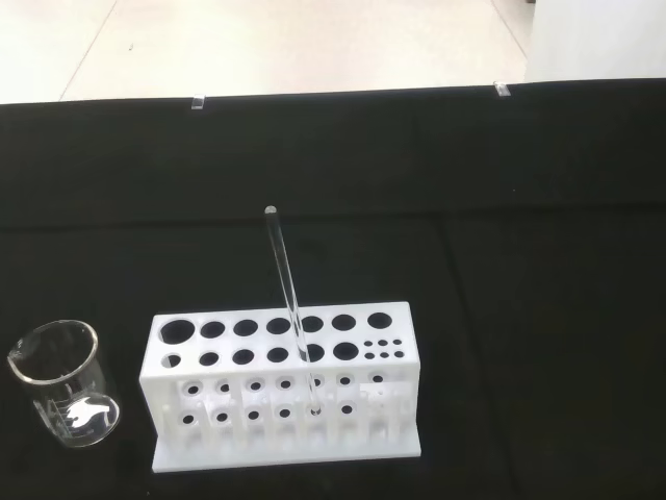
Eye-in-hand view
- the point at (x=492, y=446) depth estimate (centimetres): 56
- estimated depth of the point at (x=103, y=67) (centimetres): 274
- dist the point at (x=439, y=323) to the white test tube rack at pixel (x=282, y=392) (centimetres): 20
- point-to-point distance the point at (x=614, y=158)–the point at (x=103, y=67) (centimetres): 239
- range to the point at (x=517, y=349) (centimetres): 64
